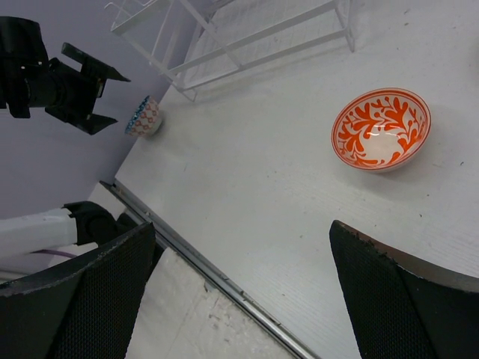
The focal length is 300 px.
- the orange-patterned bowl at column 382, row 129 from gripper fingertips: 13 inches
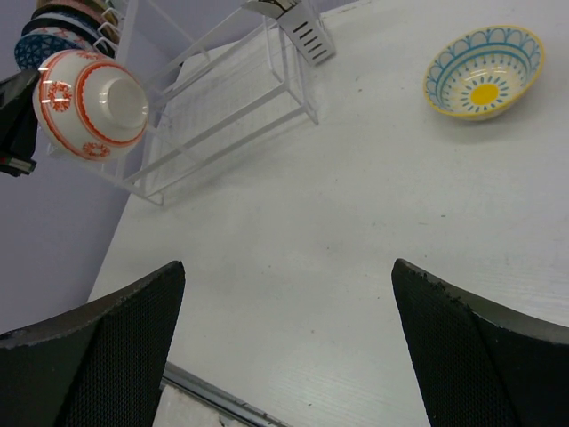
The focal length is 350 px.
- the yellow flower bowl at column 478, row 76 from gripper fingertips: 16 inches
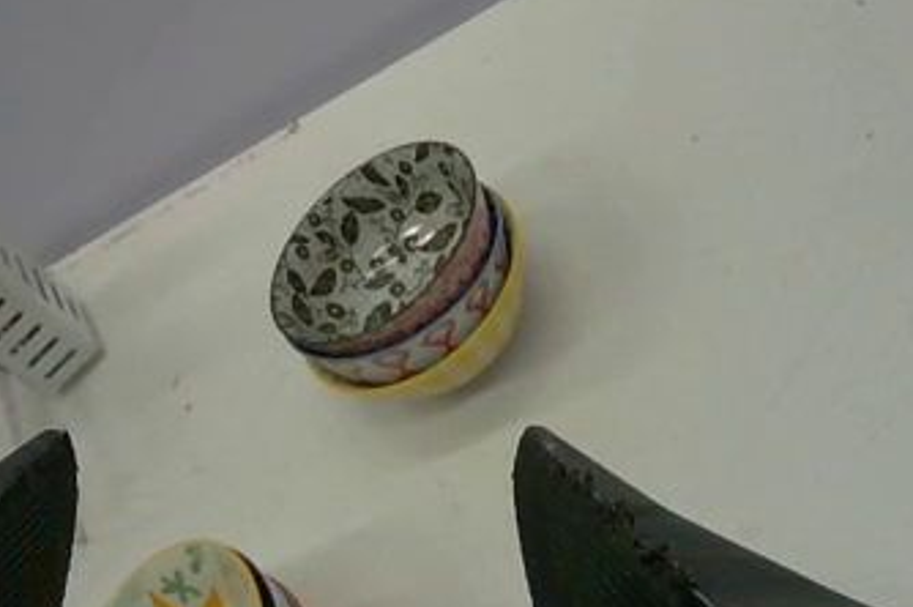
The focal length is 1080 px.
- the flowered bowl at column 367, row 266 from gripper fingertips: 16 inches
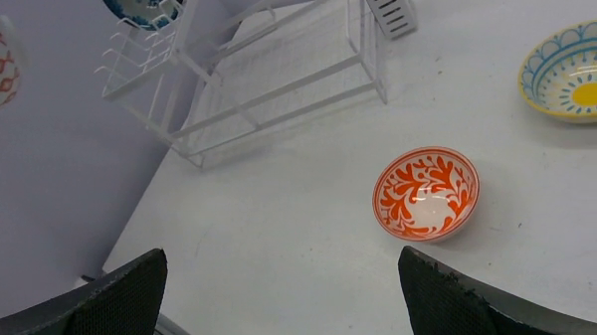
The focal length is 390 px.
- the blue-patterned bowl at column 558, row 73 from gripper fingertips: 17 inches
